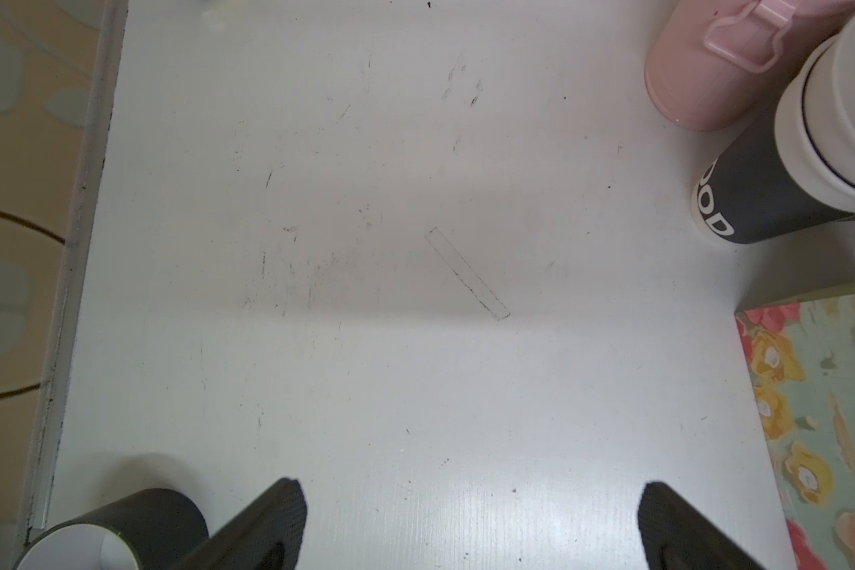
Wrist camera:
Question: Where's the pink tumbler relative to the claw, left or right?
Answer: right

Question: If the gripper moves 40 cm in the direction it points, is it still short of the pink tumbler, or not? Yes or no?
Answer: no

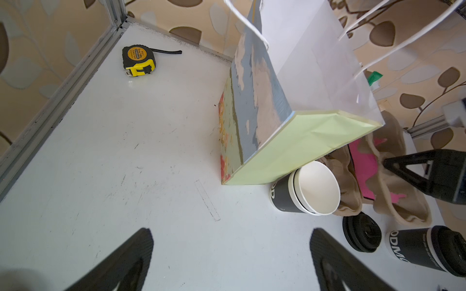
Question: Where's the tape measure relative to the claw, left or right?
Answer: left

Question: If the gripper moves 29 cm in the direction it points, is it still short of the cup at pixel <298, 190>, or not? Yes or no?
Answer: no

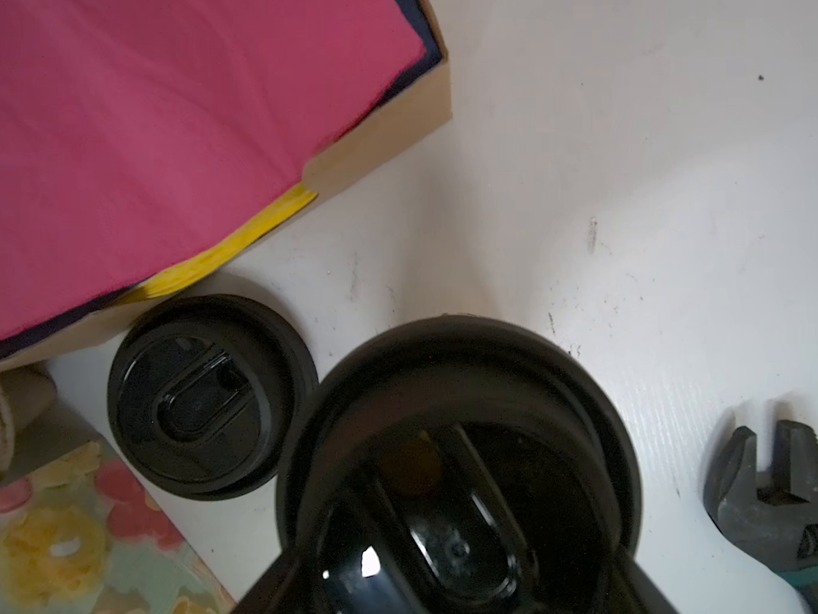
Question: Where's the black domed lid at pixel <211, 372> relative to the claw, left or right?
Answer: left

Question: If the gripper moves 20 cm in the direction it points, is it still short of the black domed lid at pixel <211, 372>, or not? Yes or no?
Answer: no

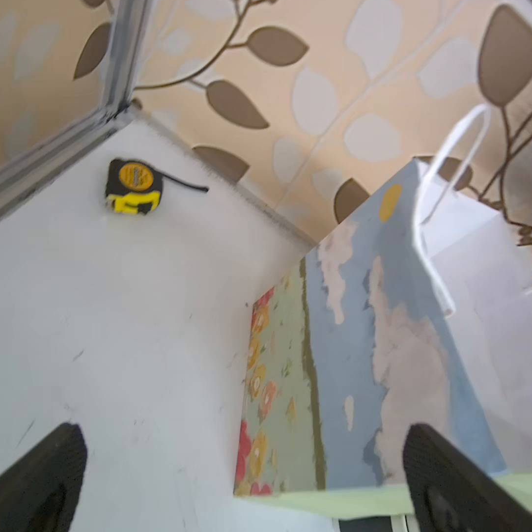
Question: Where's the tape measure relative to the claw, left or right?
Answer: left

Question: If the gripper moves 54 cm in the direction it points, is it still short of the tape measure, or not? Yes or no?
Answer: no

